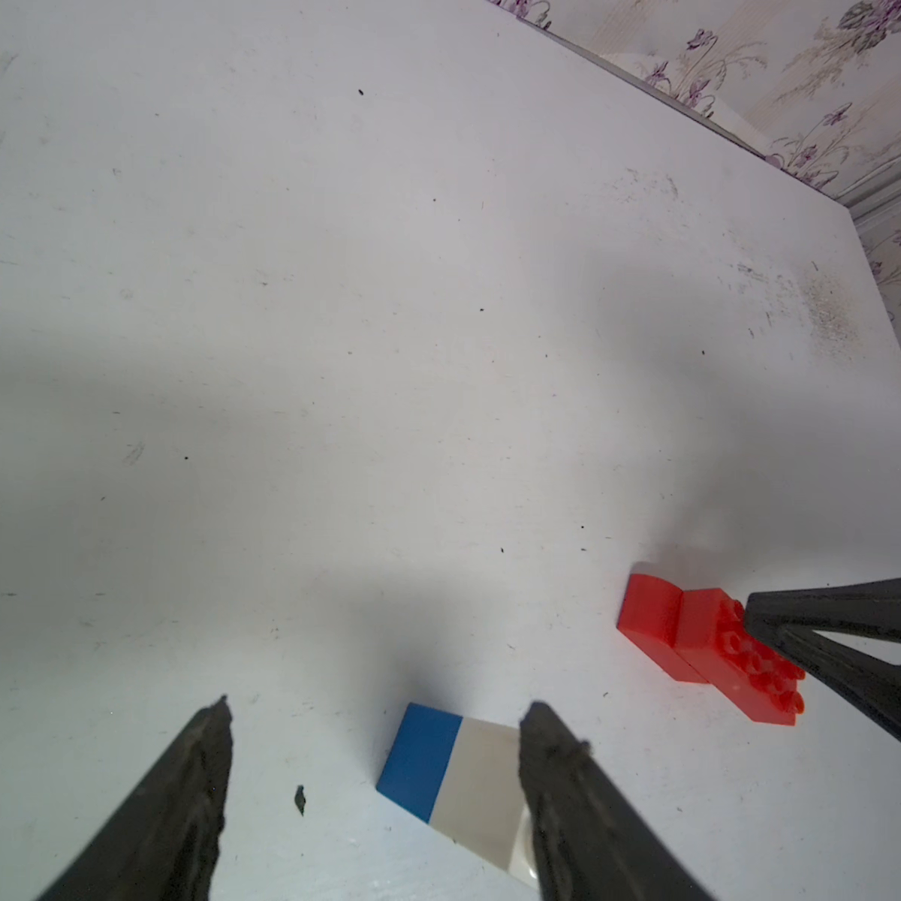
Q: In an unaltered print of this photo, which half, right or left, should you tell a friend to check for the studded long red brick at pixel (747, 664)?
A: right
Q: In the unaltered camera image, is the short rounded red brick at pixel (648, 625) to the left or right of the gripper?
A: right
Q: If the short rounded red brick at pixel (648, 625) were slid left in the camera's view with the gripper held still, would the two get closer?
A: yes
